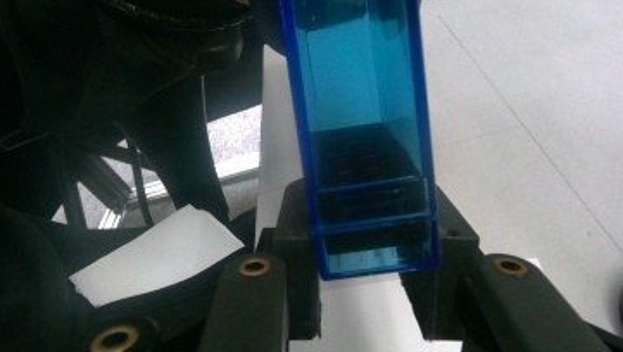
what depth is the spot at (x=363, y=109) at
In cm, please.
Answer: 8.0 cm.
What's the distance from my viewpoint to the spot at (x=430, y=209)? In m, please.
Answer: 0.073 m.
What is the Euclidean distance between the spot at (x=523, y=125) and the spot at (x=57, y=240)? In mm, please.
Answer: 359 mm.
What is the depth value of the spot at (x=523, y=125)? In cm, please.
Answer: 25.6 cm.
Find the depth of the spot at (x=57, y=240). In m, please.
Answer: 0.297 m.
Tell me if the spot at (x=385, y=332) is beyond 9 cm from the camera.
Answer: Yes.
